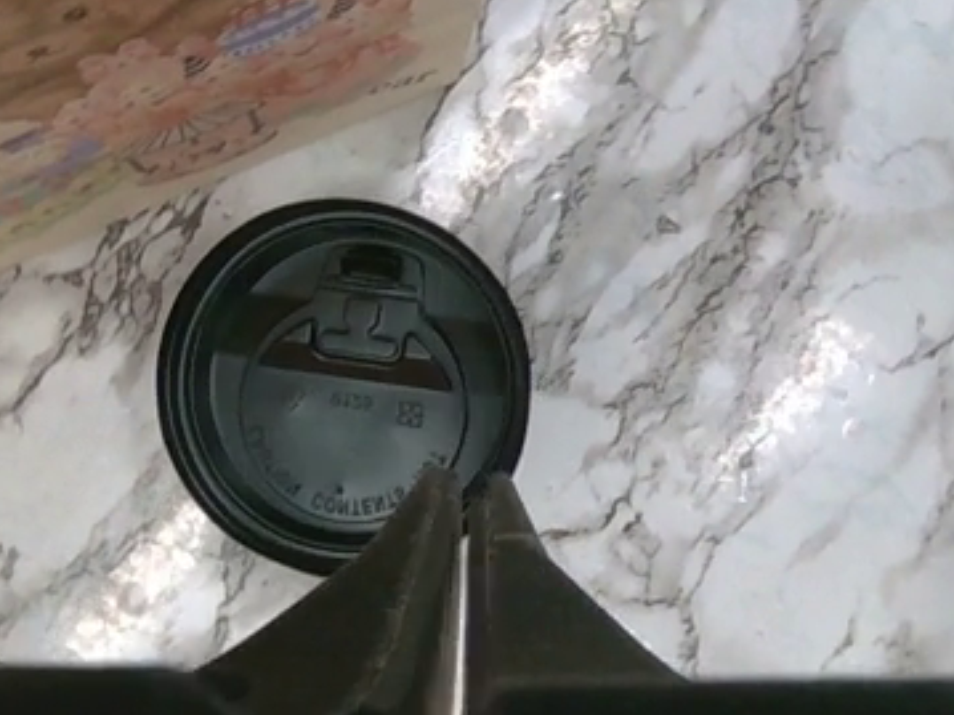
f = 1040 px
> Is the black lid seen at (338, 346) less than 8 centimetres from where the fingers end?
nope
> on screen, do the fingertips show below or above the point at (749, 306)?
below
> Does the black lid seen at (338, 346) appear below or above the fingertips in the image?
above
